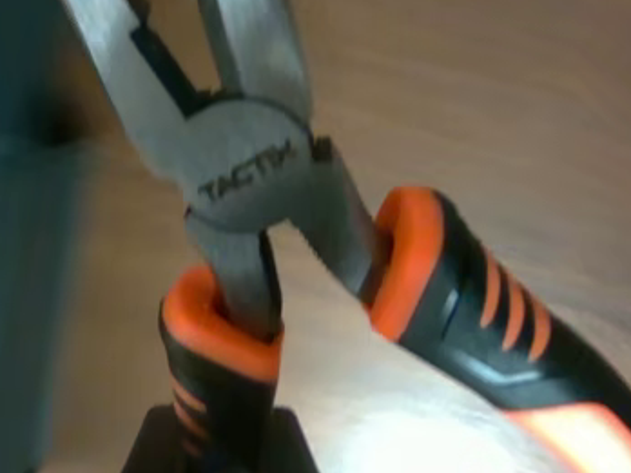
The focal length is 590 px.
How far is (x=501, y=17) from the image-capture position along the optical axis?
0.244 metres

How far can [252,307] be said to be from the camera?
3.04 inches

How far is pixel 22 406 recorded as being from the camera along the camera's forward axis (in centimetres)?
27.6

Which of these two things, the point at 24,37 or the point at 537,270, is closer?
the point at 24,37

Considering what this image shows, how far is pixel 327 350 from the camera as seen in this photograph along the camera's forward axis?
0.912 ft

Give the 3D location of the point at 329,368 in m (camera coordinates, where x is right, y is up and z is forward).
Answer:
(0.005, -0.062, 0.281)

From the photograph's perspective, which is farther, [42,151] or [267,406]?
[42,151]

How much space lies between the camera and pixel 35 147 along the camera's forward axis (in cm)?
24.3

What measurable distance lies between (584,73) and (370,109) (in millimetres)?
85

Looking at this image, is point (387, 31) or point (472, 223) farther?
point (472, 223)

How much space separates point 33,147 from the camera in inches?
9.55

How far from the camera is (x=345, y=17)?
0.785 ft

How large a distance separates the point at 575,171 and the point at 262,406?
0.729ft

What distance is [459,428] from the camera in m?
0.293

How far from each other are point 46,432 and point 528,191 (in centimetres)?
25.4

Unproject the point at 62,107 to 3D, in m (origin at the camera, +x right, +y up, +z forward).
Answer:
(-0.109, 0.056, 0.240)

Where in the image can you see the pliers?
[245,169]

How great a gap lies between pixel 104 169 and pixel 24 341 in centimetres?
9.5
